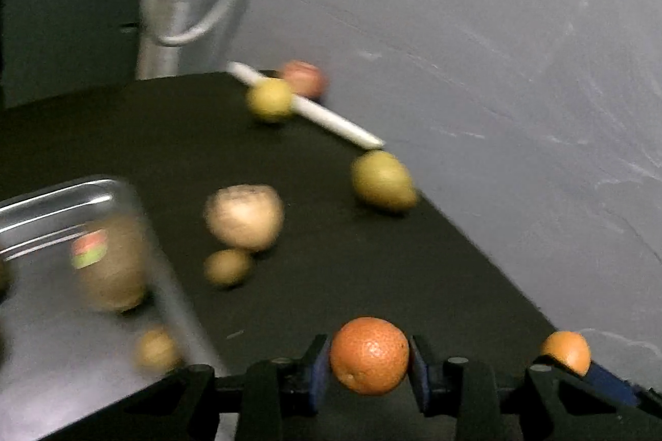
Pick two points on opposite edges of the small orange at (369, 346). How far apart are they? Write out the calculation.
Actual span: about 2.9 cm
Edges: (369, 317), (369, 395)
Apparent span = 395 - 317 = 78 px
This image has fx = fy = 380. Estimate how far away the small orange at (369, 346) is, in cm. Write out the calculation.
Depth = focal length * actual span / apparent span = 380 * 2.9 / 78 = 14.1 cm
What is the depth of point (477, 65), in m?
0.364
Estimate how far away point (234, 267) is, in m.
0.256
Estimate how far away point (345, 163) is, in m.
0.439
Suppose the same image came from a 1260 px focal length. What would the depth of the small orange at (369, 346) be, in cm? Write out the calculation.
Depth = focal length * actual span / apparent span = 1260 * 2.9 / 78 = 46.8 cm
